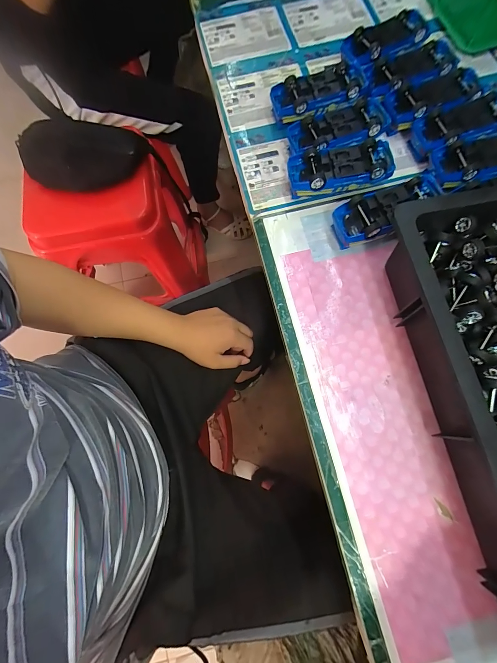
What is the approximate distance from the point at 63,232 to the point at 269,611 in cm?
79.2

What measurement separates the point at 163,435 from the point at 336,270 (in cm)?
33.3

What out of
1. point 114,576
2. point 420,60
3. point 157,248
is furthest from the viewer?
point 157,248

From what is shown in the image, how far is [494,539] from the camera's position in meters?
0.279

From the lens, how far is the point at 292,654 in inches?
23.94

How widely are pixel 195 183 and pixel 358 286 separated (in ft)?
3.609

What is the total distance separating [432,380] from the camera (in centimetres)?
31.9

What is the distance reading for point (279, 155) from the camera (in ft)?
1.482

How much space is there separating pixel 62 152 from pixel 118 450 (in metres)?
0.691

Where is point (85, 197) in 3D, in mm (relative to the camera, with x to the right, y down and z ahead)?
(-378, -311, 710)

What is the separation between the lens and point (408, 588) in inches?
11.47

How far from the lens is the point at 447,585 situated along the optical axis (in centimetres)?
29.3

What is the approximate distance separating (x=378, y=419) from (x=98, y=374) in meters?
0.372

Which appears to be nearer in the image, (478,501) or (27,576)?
(27,576)

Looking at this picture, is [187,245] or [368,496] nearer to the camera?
[368,496]

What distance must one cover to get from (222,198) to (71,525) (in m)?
1.206

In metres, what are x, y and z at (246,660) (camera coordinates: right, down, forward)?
(-0.004, 0.797, 0.738)

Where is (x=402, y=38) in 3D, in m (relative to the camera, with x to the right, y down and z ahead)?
(0.244, -0.464, 0.484)

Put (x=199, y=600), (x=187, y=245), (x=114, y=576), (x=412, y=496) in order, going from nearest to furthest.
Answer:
(x=114, y=576), (x=412, y=496), (x=199, y=600), (x=187, y=245)

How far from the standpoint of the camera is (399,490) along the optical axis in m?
0.315

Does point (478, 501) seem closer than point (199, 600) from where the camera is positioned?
Yes

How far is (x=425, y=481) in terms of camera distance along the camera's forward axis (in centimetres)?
31.8

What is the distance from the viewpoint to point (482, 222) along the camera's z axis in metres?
0.319
